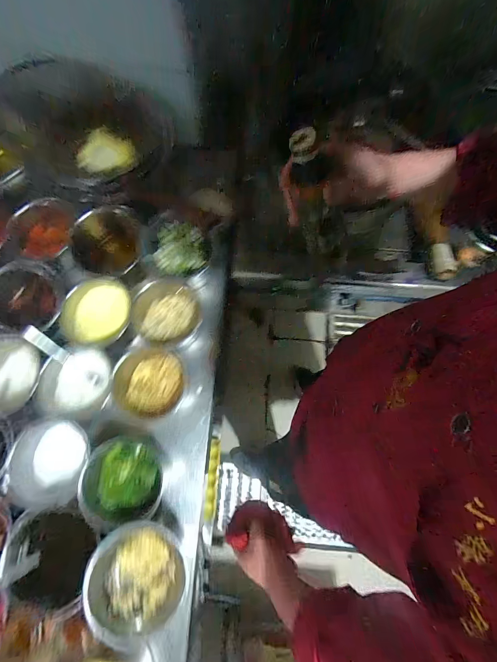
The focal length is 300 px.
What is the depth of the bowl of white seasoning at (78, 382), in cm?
64.6
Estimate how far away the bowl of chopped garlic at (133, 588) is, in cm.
54.3
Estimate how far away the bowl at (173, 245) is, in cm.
69.6
